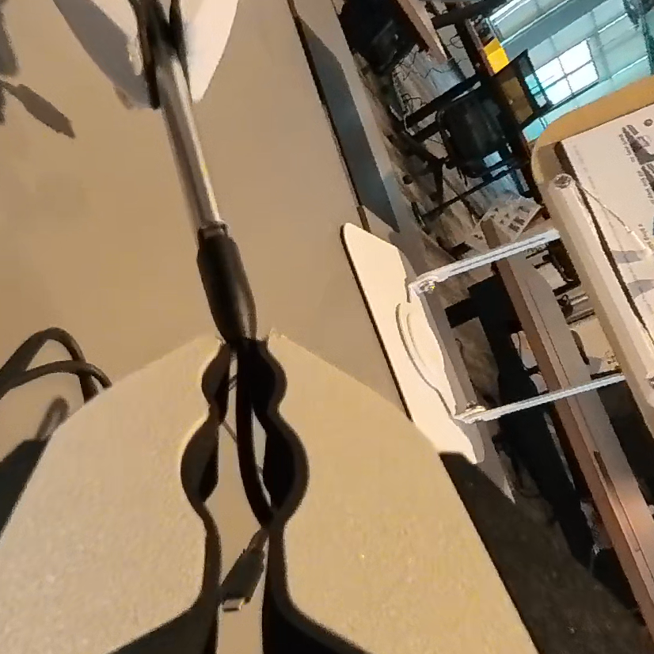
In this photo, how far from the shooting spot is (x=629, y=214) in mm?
590

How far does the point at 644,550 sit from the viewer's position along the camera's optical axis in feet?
5.65

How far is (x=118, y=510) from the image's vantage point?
0.258 feet

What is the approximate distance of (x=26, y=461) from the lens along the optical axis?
3.33 inches

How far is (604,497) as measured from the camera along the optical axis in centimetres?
160.1

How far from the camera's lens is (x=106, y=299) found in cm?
26.1

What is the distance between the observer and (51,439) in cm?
8.9

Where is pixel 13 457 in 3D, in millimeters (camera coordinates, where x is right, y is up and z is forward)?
(-46, -19, 86)

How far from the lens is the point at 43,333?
0.22m

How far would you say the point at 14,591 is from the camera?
0.07 meters

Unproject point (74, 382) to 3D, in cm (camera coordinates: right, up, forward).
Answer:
(-9.5, -2.2, 22.5)

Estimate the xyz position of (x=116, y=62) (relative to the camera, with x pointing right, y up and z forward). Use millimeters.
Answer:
(-59, 70, 173)
